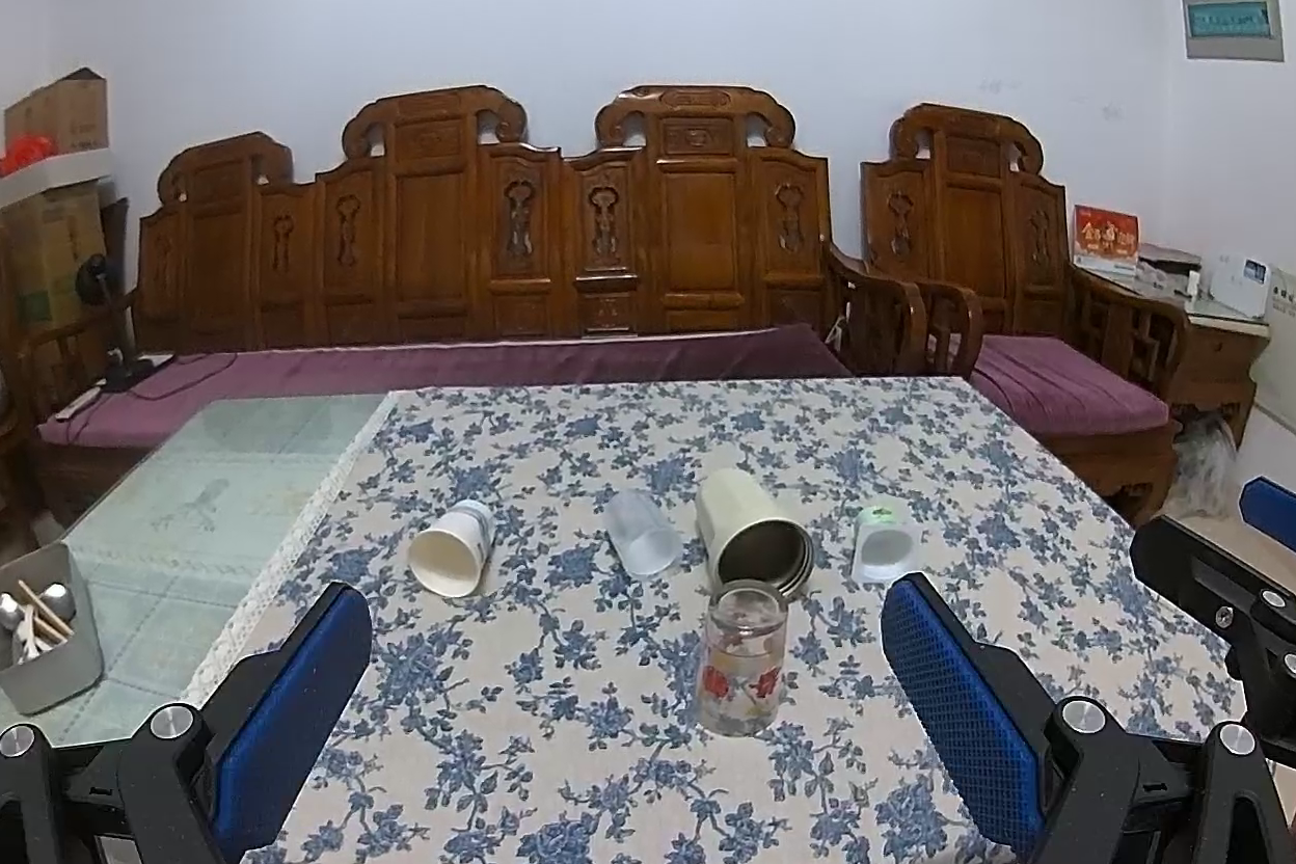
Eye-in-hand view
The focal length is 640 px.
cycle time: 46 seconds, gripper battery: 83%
Prompt: Quick check: width of the white paper cup at (x=450, y=547)? [millimeters] Leave out the unit.
Response: 71

Prompt: What's the distance between the floral tablecloth at (x=576, y=736) and the white paper cup at (x=450, y=547)? [millimeters] Leave out the unit.
Response: 210

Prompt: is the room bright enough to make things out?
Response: yes, it's evenly lit

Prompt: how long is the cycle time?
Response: the cycle time is 46 seconds.

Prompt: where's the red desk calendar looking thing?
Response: on the side table next to the wooden chair

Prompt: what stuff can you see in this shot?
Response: there are some cups and a tumbler on a table, a carved wooden sofa and chair, cardboard boxes, a bin of utensils and blue and black gripper parts.

